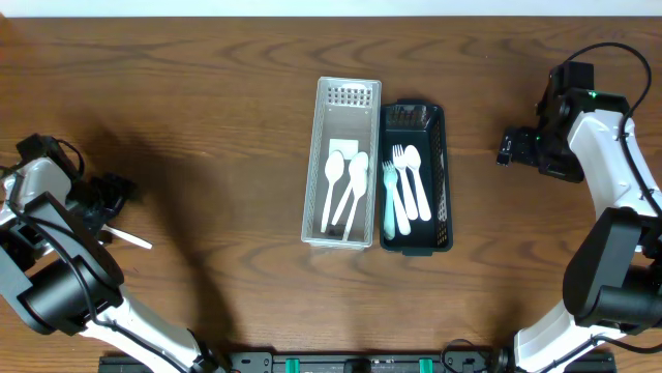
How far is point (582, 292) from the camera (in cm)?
48.3
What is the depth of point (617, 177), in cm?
50.3
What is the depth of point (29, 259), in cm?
51.7
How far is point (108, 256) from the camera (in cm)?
54.5
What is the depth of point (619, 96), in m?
0.61
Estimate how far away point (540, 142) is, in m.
0.74
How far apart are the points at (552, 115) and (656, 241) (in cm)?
21.9
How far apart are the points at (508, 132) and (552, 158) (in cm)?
10.5
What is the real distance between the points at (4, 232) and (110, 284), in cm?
12.1
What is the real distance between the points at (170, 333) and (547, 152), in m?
0.62
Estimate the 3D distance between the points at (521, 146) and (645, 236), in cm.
33.0
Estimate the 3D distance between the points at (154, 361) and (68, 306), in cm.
16.9
